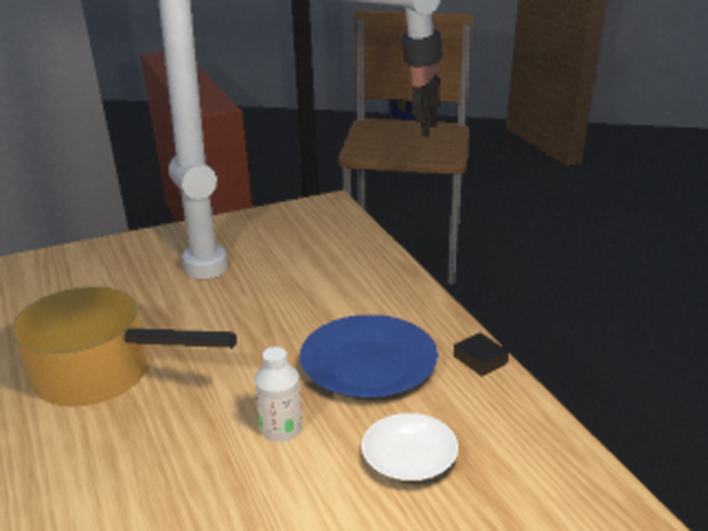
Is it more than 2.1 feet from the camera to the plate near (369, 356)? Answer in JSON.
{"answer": true}

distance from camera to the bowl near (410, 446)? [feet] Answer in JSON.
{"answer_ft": 3.4}

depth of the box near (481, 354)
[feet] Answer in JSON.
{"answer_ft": 3.8}

